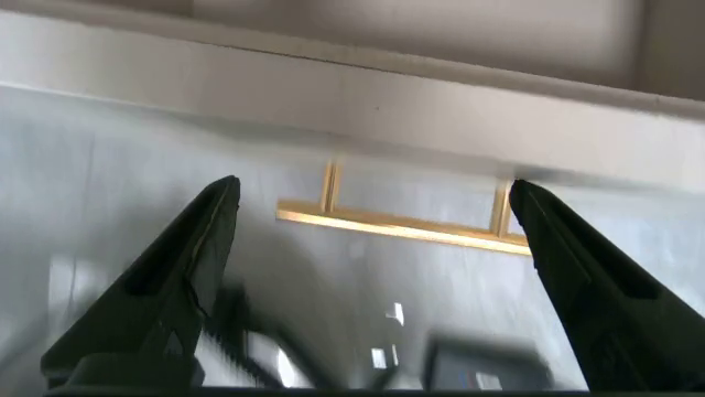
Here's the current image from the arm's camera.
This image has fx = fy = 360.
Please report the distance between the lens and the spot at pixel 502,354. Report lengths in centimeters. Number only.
65.6
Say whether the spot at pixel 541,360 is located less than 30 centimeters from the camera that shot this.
Nope.
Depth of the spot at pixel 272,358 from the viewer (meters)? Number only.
0.415
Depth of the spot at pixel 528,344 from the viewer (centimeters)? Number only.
65.7
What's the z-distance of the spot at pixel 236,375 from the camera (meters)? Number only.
0.397
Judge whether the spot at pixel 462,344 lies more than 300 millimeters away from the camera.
Yep.
